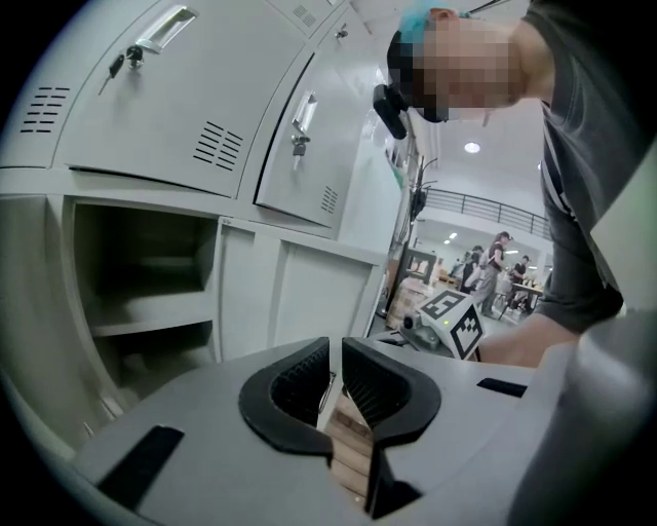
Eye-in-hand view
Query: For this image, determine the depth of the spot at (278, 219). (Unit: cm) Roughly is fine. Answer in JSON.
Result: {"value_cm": 31}
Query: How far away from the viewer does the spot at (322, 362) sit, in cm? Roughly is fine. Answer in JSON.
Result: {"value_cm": 9}
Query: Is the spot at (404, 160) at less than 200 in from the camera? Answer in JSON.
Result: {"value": true}
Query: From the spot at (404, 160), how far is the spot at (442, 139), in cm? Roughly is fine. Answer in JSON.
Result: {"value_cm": 206}
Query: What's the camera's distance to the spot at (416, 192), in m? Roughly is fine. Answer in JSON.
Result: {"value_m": 1.35}
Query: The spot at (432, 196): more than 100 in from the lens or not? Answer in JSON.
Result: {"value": true}
